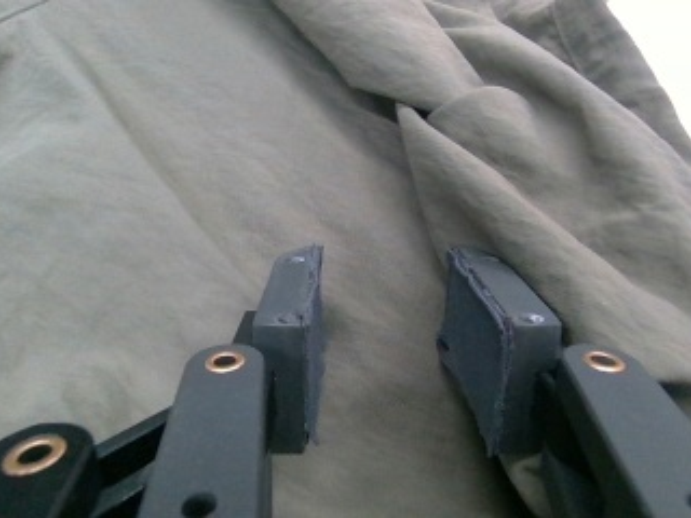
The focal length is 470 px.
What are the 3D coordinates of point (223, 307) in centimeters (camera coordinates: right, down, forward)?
(-3.0, 1.2, 11.5)

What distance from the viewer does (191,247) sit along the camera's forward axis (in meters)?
0.125

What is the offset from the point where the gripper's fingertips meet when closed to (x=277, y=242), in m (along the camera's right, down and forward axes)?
(-0.027, -0.011, 0.011)

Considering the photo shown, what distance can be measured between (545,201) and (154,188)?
0.107m

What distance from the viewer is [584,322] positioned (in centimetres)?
8.3

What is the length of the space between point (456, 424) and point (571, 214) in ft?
0.170

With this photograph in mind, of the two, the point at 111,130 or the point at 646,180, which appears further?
the point at 111,130

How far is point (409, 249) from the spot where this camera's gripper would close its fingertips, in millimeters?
16

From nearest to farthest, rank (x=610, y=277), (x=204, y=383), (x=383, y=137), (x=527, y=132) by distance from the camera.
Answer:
1. (x=204, y=383)
2. (x=610, y=277)
3. (x=527, y=132)
4. (x=383, y=137)

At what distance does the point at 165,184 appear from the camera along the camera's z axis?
13.9cm

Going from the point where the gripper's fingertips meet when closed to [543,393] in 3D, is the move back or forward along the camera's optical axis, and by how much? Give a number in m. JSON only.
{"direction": "back", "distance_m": 0.039}

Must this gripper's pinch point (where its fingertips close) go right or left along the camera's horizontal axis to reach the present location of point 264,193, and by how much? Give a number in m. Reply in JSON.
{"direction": "left", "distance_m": 0.032}

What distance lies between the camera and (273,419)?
73mm

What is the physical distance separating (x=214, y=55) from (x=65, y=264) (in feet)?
0.309

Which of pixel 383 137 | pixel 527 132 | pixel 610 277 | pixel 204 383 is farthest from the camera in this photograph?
pixel 383 137

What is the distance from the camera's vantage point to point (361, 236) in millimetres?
125

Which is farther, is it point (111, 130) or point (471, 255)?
point (111, 130)

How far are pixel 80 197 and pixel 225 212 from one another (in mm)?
46

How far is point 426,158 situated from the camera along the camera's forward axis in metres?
0.110

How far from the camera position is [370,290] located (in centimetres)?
11.7

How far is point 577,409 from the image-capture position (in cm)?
6.4

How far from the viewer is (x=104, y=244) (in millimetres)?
129

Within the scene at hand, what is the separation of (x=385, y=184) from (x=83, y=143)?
10.0cm

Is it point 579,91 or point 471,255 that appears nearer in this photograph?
point 471,255

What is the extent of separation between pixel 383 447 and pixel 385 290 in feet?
0.122

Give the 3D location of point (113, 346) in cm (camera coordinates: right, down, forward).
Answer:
(-5.6, 2.1, 11.2)

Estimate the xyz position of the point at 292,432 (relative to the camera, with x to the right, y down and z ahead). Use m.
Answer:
(-0.009, 0.028, 0.076)
